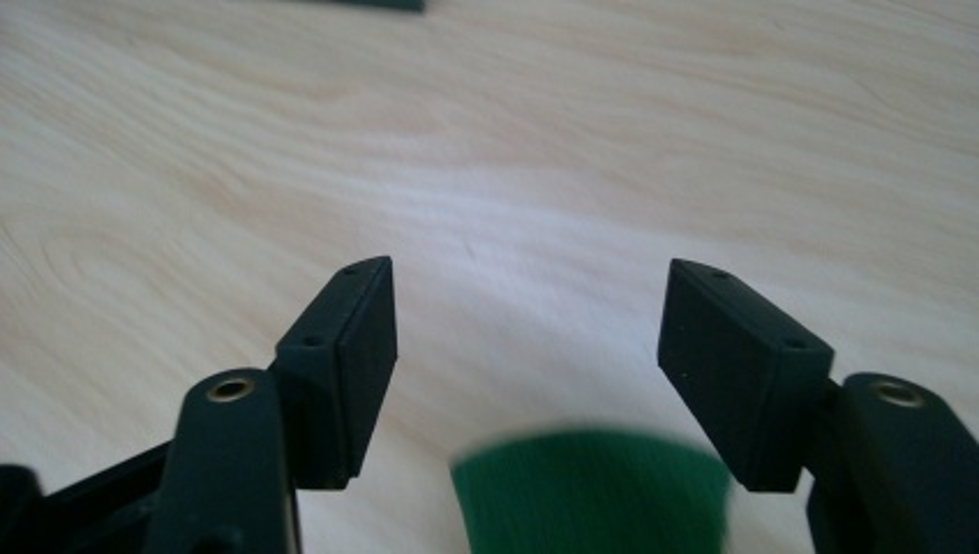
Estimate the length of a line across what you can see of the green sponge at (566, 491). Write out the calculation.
Actual size ≈ 7.1 cm
Edge pixels: (456, 491), (726, 491)
Size in the image = 726 - 456 = 270 px
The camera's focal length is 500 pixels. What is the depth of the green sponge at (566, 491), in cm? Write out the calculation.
Distance = focal length · actual size / size in the image = 500 · 7.1 / 270 = 13.1 cm
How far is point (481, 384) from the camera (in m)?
0.175
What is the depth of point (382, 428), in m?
0.171
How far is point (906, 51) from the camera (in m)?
0.226
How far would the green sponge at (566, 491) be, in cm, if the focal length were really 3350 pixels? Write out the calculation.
Distance = focal length · actual size / size in the image = 3350 · 7.1 / 270 = 88.1 cm
